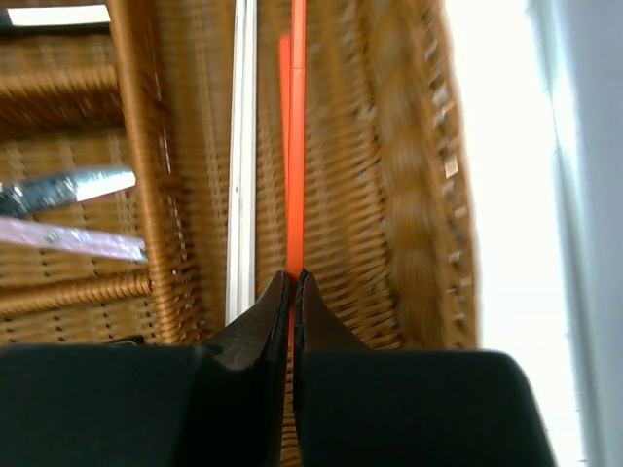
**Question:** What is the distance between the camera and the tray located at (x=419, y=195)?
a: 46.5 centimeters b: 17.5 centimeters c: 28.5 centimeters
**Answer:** b

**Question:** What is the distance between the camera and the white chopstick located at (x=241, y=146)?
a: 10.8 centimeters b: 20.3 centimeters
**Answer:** b

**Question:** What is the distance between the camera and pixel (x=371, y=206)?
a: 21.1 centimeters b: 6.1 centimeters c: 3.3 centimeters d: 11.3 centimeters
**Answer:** a

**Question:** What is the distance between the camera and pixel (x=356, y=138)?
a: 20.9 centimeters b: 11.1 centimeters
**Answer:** a

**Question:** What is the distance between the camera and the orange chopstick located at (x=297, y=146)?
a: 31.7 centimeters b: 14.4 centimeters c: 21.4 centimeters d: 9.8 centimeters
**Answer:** b

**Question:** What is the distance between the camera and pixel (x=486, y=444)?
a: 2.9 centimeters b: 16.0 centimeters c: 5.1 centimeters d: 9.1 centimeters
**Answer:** a

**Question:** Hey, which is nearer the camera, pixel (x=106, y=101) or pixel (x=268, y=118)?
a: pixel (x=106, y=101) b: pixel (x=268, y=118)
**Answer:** a

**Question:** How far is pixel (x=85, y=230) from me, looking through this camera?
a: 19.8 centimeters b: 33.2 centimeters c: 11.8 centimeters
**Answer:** a

